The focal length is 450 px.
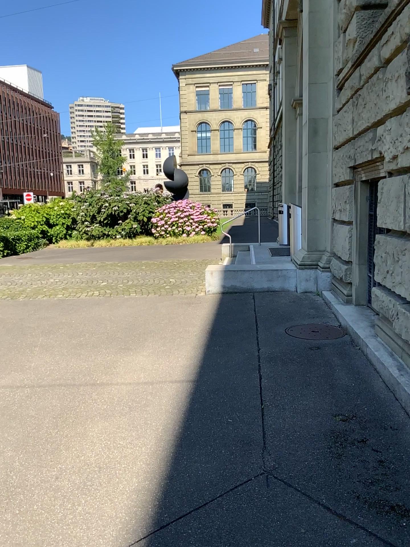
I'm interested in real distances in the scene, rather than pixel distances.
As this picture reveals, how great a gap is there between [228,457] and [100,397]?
132 centimetres

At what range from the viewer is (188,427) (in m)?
3.08

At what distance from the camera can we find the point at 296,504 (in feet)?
7.43

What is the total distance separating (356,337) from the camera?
450cm

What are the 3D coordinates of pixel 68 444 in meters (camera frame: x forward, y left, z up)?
(2.90, 0.87, -1.13)

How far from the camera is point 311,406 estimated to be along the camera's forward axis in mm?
3289

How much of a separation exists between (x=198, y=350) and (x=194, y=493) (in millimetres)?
2325

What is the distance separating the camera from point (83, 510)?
2285 mm

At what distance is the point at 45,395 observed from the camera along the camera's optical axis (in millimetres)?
3695

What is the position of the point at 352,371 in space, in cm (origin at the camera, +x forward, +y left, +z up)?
(385, -125, -88)

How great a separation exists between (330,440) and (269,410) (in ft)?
1.79

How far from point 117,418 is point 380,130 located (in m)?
3.37

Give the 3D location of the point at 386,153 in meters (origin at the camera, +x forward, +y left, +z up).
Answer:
(4.00, -1.60, 1.00)

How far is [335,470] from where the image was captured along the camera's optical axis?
252cm

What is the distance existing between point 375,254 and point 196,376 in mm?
2040

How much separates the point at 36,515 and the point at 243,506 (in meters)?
1.03

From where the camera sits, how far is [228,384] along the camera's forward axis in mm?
3768

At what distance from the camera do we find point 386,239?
410cm
